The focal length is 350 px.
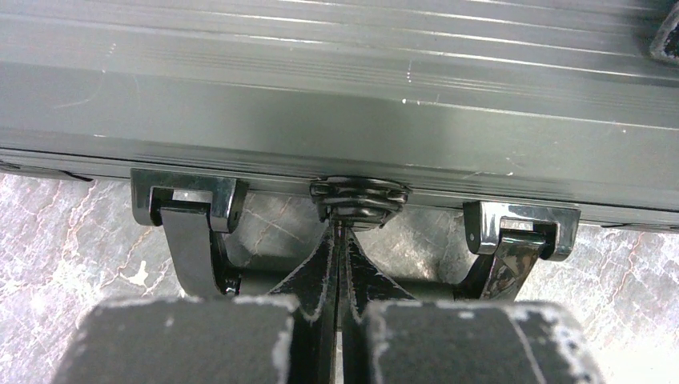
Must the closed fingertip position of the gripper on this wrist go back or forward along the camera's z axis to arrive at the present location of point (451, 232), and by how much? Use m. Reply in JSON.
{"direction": "forward", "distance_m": 0.021}

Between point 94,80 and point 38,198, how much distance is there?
0.132 metres

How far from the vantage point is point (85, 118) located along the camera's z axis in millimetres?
75

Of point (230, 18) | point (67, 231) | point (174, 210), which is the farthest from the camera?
point (67, 231)

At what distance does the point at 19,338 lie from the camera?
15.3cm

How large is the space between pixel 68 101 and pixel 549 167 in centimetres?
10.9

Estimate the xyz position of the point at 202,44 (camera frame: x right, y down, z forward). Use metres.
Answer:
(-0.031, -0.032, 0.074)

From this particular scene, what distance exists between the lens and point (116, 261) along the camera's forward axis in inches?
6.31

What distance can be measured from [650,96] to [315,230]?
0.128m

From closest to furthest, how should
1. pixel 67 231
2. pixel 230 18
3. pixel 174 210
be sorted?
pixel 230 18
pixel 174 210
pixel 67 231

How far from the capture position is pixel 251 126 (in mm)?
76

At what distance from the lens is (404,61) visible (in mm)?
78

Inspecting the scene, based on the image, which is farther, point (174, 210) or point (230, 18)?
point (174, 210)

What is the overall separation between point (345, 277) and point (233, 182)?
0.159 feet

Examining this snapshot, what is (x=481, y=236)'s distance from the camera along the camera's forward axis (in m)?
0.111

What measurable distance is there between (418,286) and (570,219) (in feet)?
0.218

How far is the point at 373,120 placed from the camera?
78 mm

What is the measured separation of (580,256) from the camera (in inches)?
6.75

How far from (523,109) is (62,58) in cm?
10.0

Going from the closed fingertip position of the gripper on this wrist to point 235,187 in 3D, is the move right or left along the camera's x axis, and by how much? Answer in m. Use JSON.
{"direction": "left", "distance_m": 0.034}

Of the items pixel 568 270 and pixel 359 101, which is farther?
pixel 568 270

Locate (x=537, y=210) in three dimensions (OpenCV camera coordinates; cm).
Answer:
(6.2, 0.6, 11.1)

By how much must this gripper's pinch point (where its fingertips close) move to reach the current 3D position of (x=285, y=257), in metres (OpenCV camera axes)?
(-0.026, 0.012, 0.014)

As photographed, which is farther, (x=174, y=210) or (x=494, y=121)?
(x=174, y=210)

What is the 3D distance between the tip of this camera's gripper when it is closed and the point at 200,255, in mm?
56

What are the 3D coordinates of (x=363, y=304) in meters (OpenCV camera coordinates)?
(0.004, 0.024, 0.073)

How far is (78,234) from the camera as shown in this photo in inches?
6.34
